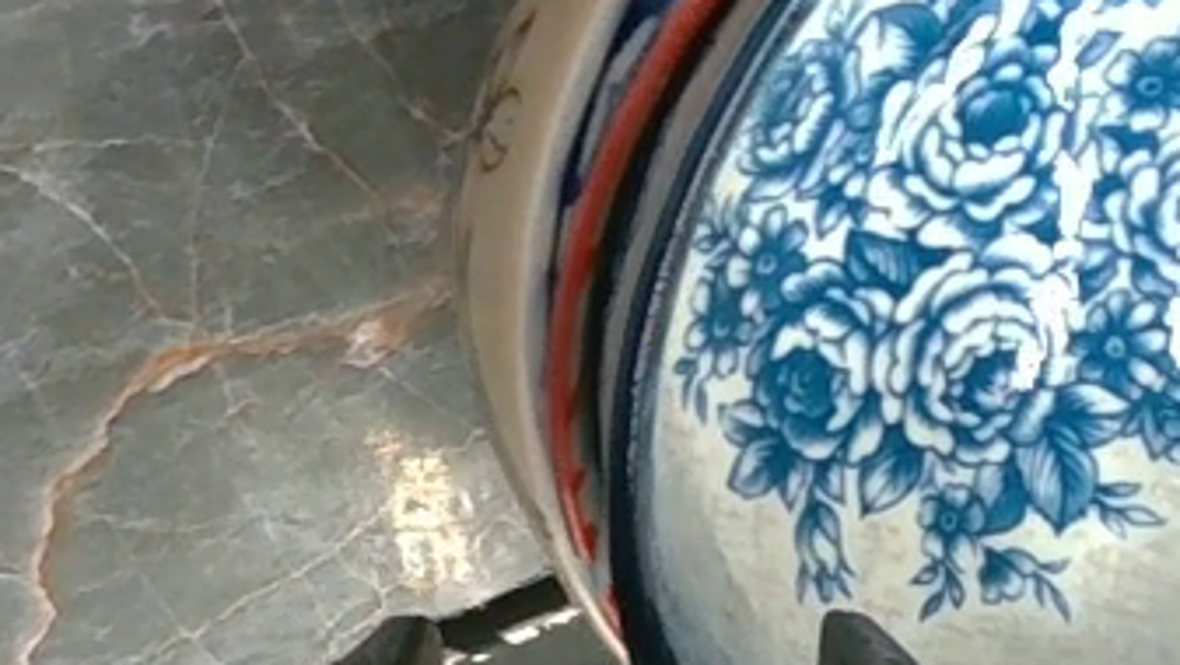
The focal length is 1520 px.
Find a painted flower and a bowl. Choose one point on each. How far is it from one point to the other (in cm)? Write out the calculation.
Painted flower: pixel (975, 351), depth ≈ 17.9 cm
Bowl: pixel (1160, 320), depth ≈ 18.1 cm
Gap in the image plane ≈ 2.3 cm
Depth gap = 18.1 - 17.9 = 0.2 cm
Distance = sqrt(gap in the image plane^2 + depth gap^2) = sqrt(2.3^2 + 0.2^2) = 2.3 cm
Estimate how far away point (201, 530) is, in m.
0.195
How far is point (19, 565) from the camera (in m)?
0.185
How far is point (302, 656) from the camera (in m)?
0.207
